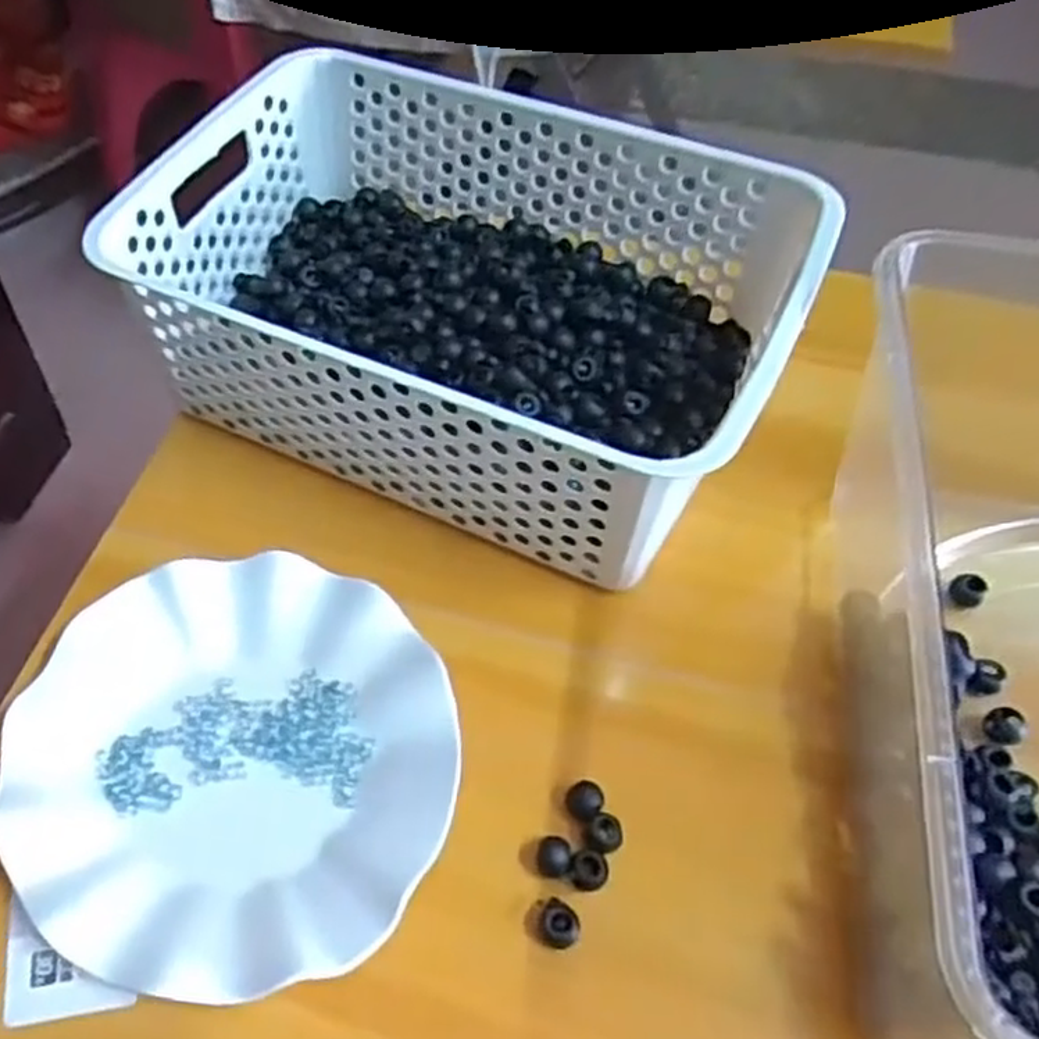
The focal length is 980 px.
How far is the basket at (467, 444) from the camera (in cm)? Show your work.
Endpoints: (160, 153), (764, 412)
Real size ≈ 33.1 cm
Apparent size = √((764 − 160)² + (412 − 153)²) = 657 px
Depth = focal length × real size ÷ apparent size = 980 × 33.1 ÷ 657 = 49.4 cm
